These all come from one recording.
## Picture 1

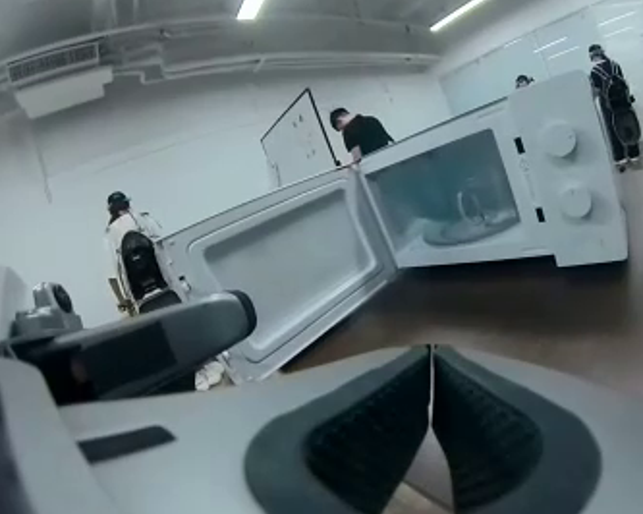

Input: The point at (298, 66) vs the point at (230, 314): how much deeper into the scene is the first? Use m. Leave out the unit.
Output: 3.66
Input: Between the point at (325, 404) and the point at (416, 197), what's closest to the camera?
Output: point at (325, 404)
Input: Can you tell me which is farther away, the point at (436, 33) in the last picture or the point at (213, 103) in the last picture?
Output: point at (436, 33) in the last picture
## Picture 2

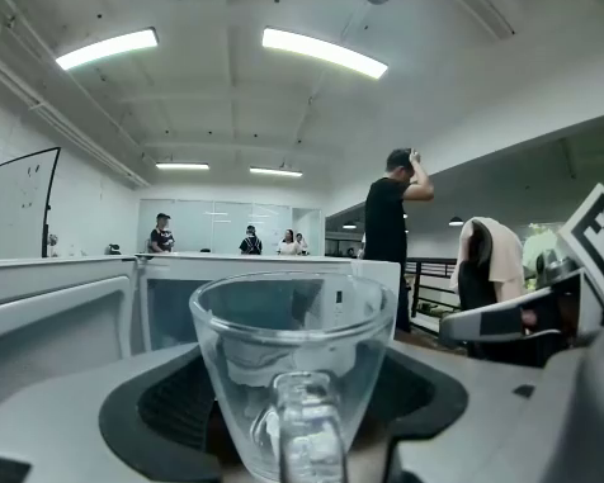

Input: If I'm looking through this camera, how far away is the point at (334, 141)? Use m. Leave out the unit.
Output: 4.42
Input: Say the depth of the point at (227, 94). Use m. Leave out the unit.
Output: 2.82
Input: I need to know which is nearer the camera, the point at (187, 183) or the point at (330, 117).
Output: point at (330, 117)
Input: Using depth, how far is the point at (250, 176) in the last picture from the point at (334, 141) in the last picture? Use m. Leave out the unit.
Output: 2.49
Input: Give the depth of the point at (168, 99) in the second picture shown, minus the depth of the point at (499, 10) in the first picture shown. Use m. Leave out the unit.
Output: -0.65
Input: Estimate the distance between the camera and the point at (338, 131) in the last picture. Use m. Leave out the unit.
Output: 4.00
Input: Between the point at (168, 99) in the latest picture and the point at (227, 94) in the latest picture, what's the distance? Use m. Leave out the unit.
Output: 1.16
